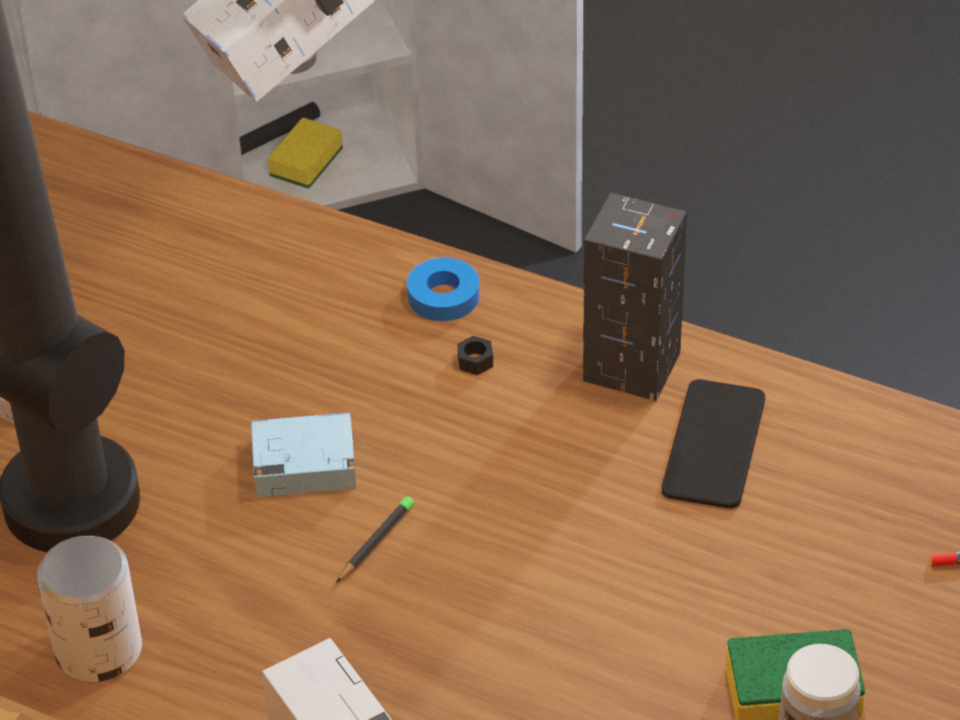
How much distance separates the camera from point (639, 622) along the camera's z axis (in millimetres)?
2214

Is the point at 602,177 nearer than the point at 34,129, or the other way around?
the point at 34,129

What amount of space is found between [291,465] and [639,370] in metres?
0.33

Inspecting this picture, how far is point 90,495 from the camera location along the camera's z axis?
89.57 inches

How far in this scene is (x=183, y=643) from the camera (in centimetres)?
220.9

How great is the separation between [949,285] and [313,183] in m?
0.89

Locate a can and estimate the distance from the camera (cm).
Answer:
[90, 608], 210.9 cm

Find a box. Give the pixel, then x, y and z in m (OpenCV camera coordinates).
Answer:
(633, 295), at (0.137, -0.058, 2.316)

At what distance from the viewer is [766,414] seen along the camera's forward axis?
2384mm

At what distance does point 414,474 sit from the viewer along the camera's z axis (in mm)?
2341

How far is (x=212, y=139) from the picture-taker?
3433 mm

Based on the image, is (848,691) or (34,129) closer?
(848,691)

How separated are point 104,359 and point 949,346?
60.33 inches

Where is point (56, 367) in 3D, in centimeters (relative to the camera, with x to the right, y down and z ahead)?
(-34.8, 0.6, 213.1)

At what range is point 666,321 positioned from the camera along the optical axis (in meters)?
2.35

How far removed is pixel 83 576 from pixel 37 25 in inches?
49.84

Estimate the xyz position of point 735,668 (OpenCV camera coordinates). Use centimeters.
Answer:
(21.0, 25.3, 213.1)

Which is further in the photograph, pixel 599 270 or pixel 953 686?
pixel 599 270

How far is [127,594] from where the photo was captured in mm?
2136
